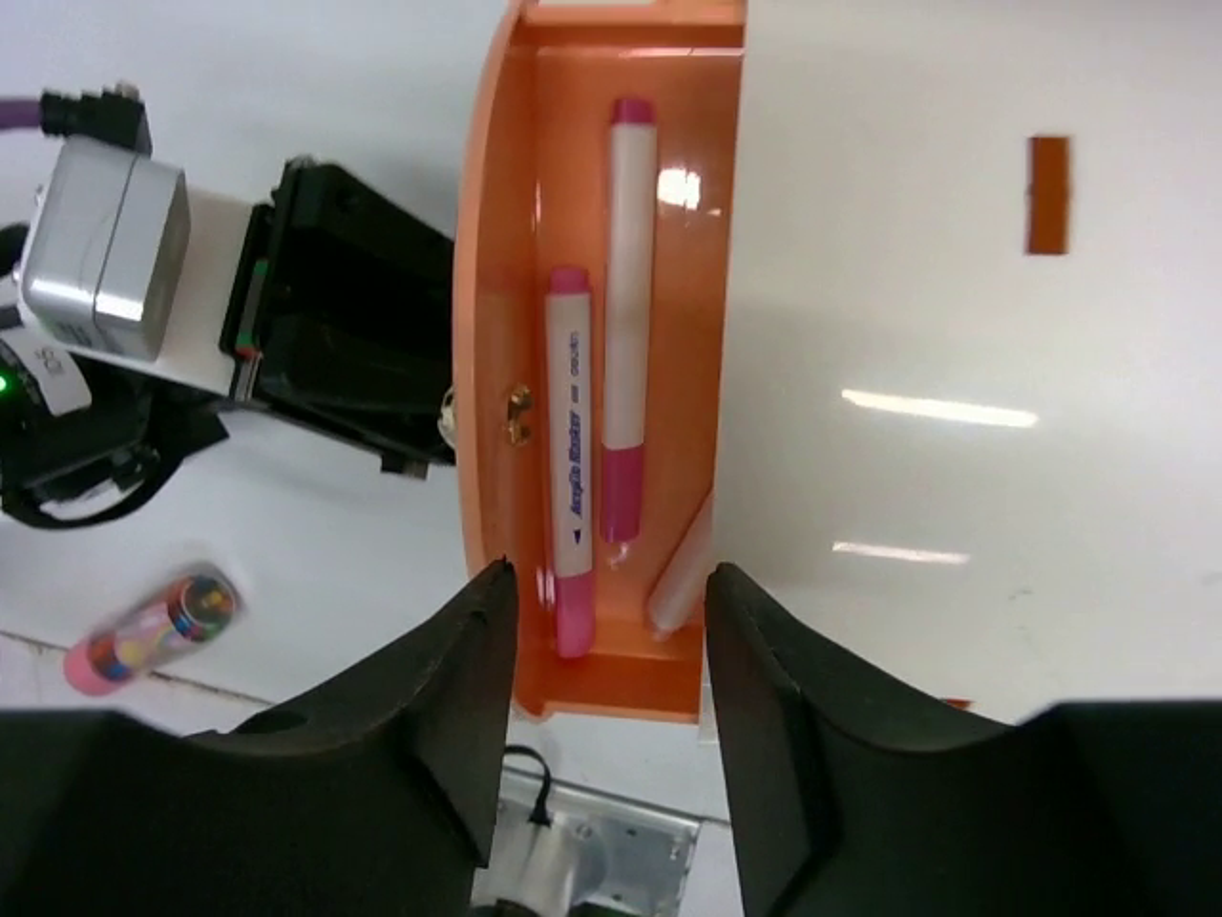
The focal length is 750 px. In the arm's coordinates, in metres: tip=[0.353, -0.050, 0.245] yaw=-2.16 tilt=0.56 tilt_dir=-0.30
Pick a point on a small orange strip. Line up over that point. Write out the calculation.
Small orange strip: pixel (1051, 151)
Where the gripper would land: (657, 466)
Error right in the image ≈ 0.076 m
Error up in the image ≈ 0.079 m
Image right, in the arm's axes = (cos(yaw), sin(yaw)) = (cos(-2.16), sin(-2.16)) = (-0.556, -0.831)
Image up, in the arm's axes = (-sin(yaw), cos(yaw)) = (0.831, -0.556)
Move = error right · image right + error up · image up = 0.076 · (-0.556, -0.831) + 0.079 · (0.831, -0.556) = (0.023, -0.107) m
New position = tip + move = (0.353, -0.050) + (0.023, -0.107) = (0.376, -0.157) m
Distance to move = √(0.023² + (-0.107)²) = 0.109 m
Lined up already (within 0.02 m)? 0.109 ≥ 0.02, so no
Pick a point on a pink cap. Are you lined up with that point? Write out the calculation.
Pink cap: pixel (575, 591)
Where the gripper would land: (657, 466)
Error right in the image ≈ -0.023 m
Error up in the image ≈ -0.037 m
Image right, in the arm's axes = (cos(yaw), sin(yaw)) = (cos(-2.16), sin(-2.16)) = (-0.556, -0.831)
Image up, in the arm's axes = (-sin(yaw), cos(yaw)) = (0.831, -0.556)
Move = error right · image right + error up · image up = -0.023 · (-0.556, -0.831) + (-0.037) · (0.831, -0.556) = (-0.018, 0.040) m
New position = tip + move = (0.353, -0.050) + (-0.018, 0.040) = (0.335, -0.010) m
Distance to move = √((-0.018)² + 0.040²) = 0.044 m
Lined up (within 0.02 m)? 0.044 ≥ 0.02, so no
